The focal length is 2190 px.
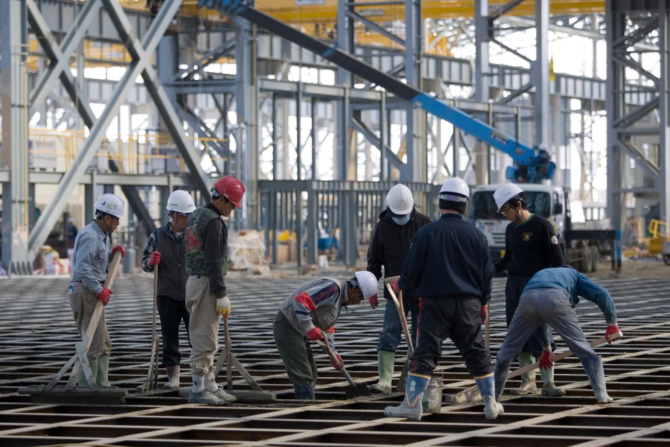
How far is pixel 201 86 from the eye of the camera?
61594 mm

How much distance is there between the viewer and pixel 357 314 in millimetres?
33250

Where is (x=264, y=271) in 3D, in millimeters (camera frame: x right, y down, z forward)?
(-1705, 1154, 53156)

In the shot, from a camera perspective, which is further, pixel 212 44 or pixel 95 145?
pixel 212 44

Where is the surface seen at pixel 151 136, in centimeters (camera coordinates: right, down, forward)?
(-507, -240, 6066)

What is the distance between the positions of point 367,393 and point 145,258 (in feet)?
7.12

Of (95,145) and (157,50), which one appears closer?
(95,145)

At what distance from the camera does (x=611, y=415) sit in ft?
50.6

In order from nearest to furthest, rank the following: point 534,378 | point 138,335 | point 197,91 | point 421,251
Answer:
1. point 421,251
2. point 534,378
3. point 138,335
4. point 197,91

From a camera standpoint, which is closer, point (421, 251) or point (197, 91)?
point (421, 251)

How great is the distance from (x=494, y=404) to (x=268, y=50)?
186 feet

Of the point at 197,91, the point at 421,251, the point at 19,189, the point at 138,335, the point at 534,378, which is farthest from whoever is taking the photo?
the point at 197,91

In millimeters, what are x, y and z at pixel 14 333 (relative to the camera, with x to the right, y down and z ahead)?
(-4054, 1386, 27797)

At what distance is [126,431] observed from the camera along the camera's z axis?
47.8 feet

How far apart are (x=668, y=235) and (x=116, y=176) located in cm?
2372

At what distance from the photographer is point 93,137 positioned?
172 ft

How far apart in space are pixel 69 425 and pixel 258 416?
1401mm

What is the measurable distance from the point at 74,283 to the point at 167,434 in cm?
330

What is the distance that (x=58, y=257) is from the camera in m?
52.5

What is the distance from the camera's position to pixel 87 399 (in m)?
16.9

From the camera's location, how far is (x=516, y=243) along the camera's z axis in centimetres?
1728

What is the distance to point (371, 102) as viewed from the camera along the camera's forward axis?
69562 millimetres

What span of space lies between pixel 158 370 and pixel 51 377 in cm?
100
